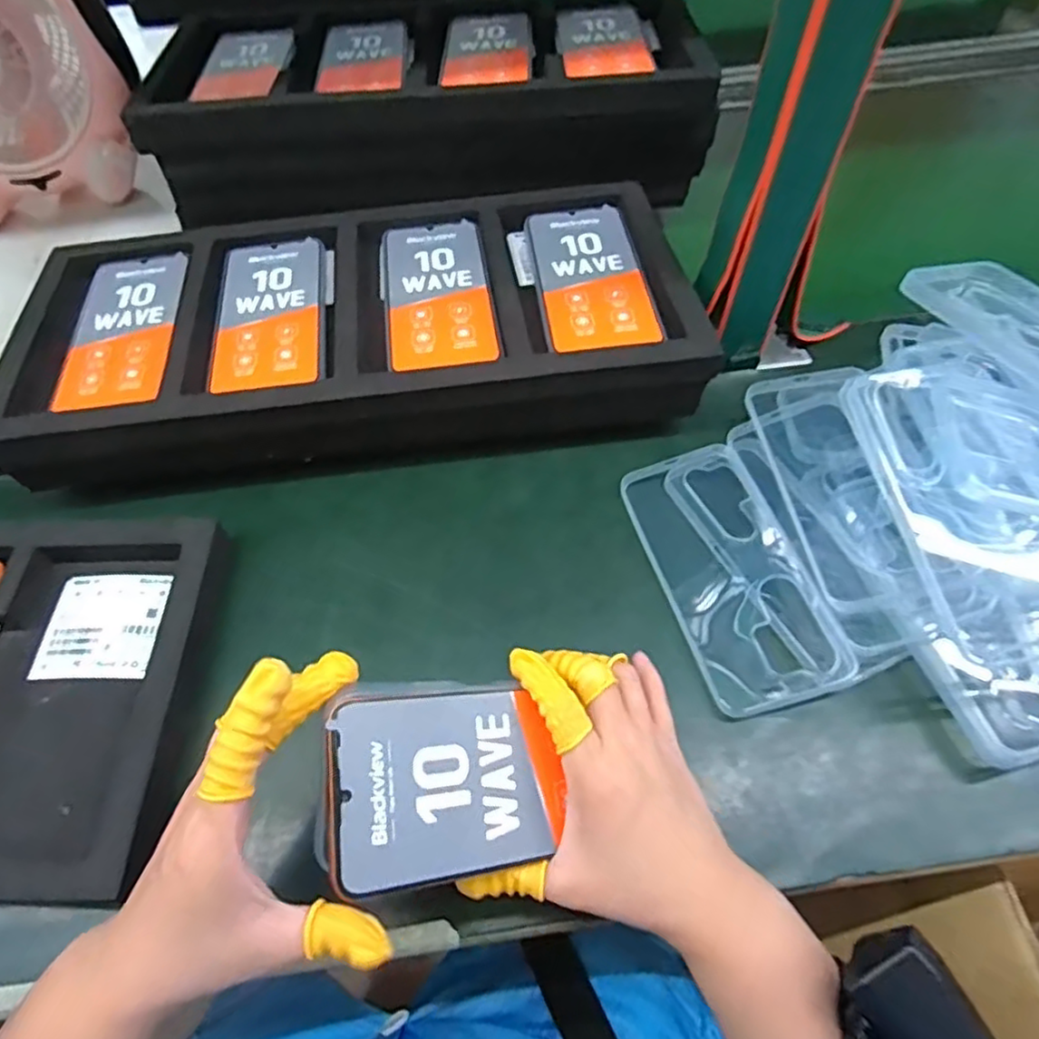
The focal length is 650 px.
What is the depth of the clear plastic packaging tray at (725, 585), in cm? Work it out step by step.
Opposite edges: (680, 456), (795, 705)
Physical span ≈ 17.5 cm
Span in pixels = sqrt((795 - 680)^2 + (705 - 456)^2) = 274 px
Depth = focal length * physical span / span in pixels = 650 * 17.5 / 274 = 41.5 cm
